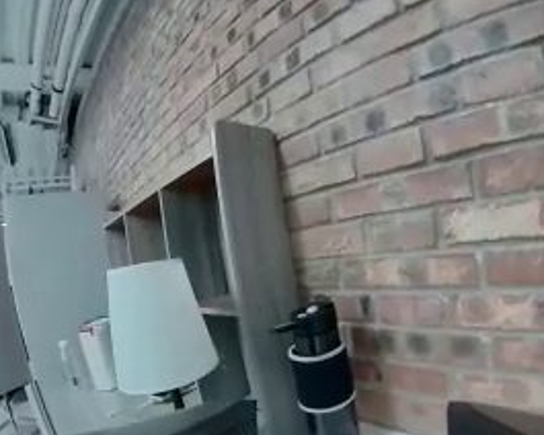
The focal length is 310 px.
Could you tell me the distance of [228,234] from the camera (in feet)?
1.710

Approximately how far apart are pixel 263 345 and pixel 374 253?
25.3cm

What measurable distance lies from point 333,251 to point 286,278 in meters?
0.114

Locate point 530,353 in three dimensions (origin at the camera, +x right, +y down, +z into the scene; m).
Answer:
(0.314, 0.166, 0.274)

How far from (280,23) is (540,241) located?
0.617 m

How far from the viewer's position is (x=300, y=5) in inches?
22.03

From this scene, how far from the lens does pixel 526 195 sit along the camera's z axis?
0.931 feet

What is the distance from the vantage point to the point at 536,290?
27.3 centimetres

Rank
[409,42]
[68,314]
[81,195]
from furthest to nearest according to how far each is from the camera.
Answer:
[81,195] → [68,314] → [409,42]

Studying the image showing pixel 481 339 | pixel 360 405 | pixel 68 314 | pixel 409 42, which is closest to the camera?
pixel 481 339

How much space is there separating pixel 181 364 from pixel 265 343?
6.60 inches

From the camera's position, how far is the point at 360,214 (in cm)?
47.6

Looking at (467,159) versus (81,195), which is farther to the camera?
(81,195)

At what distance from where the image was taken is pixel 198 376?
40.9 cm

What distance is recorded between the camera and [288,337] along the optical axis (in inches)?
22.00

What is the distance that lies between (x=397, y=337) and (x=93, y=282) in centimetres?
152.5

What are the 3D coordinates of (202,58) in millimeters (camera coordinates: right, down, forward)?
(-210, -453, 870)

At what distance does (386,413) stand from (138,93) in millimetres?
1483

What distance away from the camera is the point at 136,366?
1.305 ft

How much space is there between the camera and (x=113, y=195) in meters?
1.777

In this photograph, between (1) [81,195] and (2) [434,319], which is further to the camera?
(1) [81,195]

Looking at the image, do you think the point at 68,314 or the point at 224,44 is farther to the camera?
the point at 68,314

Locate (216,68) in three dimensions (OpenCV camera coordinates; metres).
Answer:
(-0.154, -0.389, 0.804)
